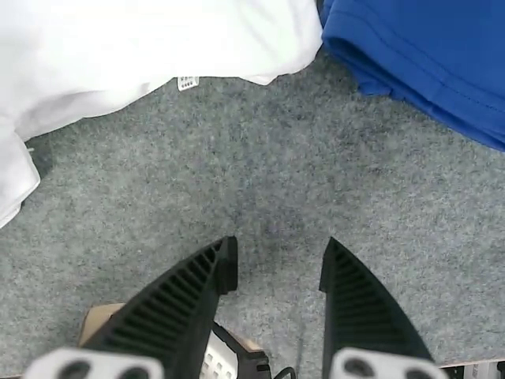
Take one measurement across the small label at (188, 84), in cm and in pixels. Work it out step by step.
True span ≈ 1.2 cm
Edges: (177, 84), (198, 84)
Apparent span = 198 - 177 = 21 px
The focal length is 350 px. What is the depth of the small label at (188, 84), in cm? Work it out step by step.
Depth = focal length · true span / apparent span = 350 · 1.2 / 21 = 20.0 cm
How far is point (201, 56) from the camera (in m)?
0.202
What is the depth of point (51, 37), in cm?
19.9
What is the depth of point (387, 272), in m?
0.252
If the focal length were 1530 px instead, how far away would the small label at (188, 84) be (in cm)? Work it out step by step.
Depth = focal length · true span / apparent span = 1530 · 1.2 / 21 = 87.4 cm
